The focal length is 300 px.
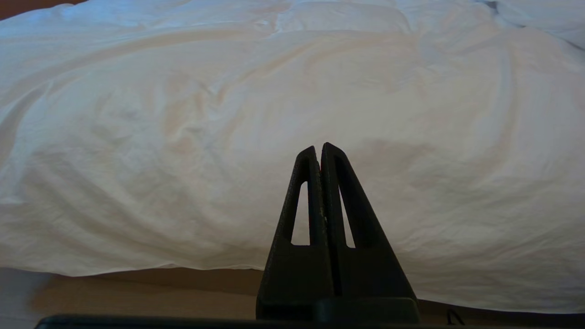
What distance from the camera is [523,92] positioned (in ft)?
1.233

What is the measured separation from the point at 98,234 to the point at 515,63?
2.112 ft

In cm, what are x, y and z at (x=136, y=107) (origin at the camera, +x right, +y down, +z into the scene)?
(-21.9, -8.7, 41.3)

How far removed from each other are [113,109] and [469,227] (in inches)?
19.04

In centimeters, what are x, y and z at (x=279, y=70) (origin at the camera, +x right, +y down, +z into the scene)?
(-2.3, -15.7, 46.9)

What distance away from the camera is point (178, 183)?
15.01 inches

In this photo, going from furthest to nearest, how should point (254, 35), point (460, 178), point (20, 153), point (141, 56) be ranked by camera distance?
point (254, 35), point (141, 56), point (20, 153), point (460, 178)

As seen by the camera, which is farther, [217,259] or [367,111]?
[217,259]

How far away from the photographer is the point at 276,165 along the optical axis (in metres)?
0.359

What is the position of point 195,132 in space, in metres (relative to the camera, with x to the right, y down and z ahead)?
(-0.129, -0.049, 0.391)

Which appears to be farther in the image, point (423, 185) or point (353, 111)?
point (353, 111)

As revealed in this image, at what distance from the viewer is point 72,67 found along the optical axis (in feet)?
1.577

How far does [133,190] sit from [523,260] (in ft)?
1.601

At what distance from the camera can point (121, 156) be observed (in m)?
0.397

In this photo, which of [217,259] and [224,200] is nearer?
[224,200]

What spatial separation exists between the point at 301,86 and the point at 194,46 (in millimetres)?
258

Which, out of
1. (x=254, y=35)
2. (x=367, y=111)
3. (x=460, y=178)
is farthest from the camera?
(x=254, y=35)

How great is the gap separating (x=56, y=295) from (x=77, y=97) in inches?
26.60

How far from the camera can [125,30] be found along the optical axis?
0.650m

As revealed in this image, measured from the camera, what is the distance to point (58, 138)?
0.405 m

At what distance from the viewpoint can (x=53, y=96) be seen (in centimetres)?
43.4

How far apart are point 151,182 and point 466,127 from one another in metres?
0.399

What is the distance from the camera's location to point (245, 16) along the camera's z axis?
73.2cm
